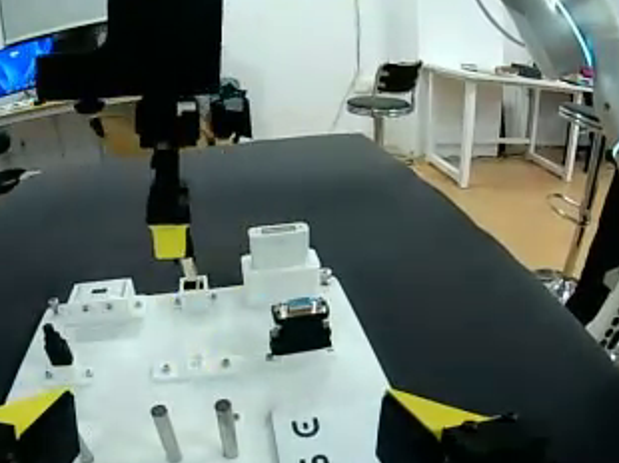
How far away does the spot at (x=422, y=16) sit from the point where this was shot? around 227.9 centimeters
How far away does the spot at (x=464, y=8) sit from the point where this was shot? around 228.1 centimeters
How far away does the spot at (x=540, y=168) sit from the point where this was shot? around 304.5 centimeters
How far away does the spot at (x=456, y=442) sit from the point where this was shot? around 7.5 centimeters
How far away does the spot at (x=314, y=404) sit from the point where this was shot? around 23.6 centimeters
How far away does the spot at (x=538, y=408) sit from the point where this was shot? around 22.5 centimeters
